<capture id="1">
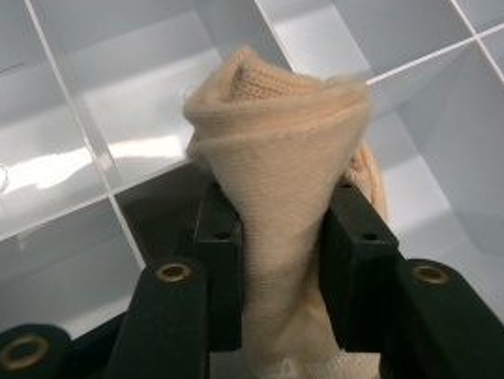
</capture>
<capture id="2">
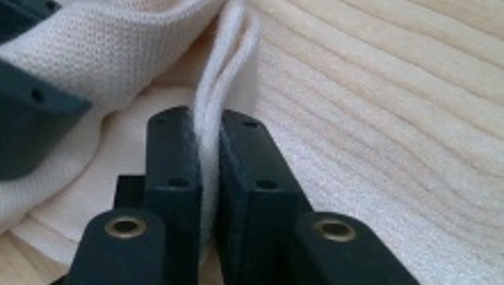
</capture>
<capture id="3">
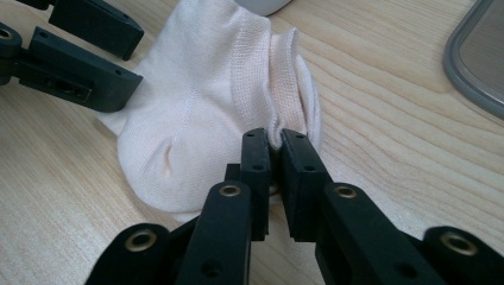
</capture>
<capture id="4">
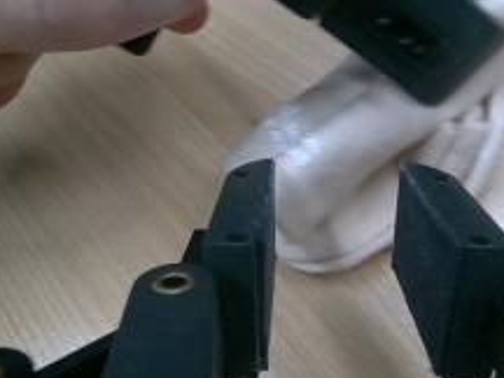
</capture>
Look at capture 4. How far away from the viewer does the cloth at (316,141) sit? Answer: approx. 4.7 in
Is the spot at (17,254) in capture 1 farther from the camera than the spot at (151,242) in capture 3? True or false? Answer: true
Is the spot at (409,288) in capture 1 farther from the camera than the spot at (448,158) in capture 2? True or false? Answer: false
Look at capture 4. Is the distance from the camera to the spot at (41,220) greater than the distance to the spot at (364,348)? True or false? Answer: true
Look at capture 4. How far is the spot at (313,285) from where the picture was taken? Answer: approx. 5.3 in
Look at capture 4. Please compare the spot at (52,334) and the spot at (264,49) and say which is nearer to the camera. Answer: the spot at (52,334)
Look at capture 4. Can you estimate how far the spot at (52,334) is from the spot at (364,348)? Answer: approx. 3.4 in
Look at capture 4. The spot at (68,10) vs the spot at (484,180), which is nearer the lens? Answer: the spot at (68,10)
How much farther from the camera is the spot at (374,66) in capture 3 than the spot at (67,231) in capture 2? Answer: 2.1 in
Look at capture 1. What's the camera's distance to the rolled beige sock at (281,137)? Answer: approx. 3.0 in
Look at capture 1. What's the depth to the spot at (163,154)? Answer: approx. 6.4 in
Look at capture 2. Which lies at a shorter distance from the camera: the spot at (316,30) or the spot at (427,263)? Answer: the spot at (427,263)
